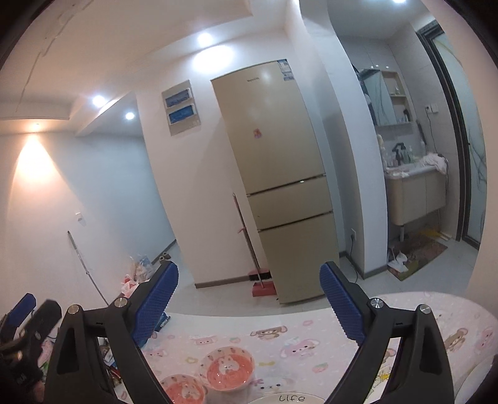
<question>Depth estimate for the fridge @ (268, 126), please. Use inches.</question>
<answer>42.6 inches</answer>
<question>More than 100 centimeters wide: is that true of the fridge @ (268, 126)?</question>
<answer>no</answer>
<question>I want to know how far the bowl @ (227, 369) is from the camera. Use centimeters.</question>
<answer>32.7 centimeters</answer>
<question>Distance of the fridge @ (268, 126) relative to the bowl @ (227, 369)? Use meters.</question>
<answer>1.168 meters</answer>
